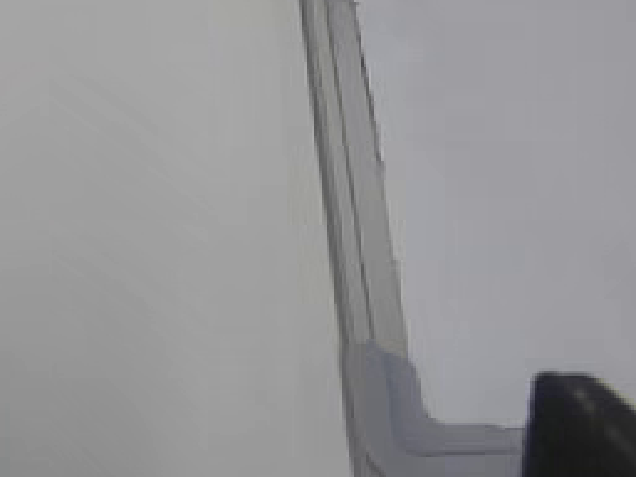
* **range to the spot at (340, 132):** 42.3 cm
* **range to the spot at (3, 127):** 42.4 cm
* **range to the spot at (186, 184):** 41.2 cm
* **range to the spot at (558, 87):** 43.6 cm
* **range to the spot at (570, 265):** 39.5 cm
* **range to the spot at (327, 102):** 43.1 cm
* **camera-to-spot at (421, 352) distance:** 37.7 cm
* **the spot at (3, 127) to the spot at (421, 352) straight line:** 16.7 cm
